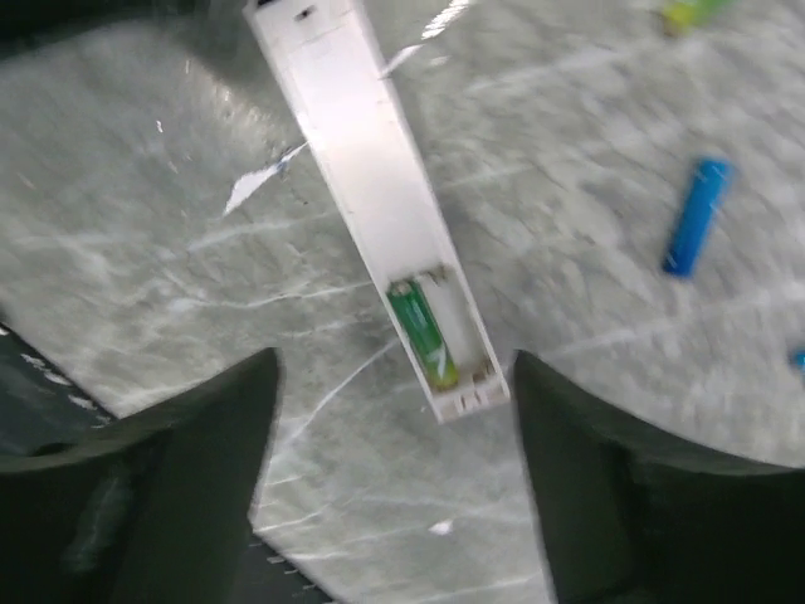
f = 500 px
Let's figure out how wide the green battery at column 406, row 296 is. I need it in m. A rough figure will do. 0.01 metres.
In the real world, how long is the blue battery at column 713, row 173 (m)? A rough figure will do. 0.04 metres.
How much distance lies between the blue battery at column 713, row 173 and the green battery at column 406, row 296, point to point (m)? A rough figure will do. 0.11 metres.
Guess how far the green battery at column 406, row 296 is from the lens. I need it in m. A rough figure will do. 0.16 metres.
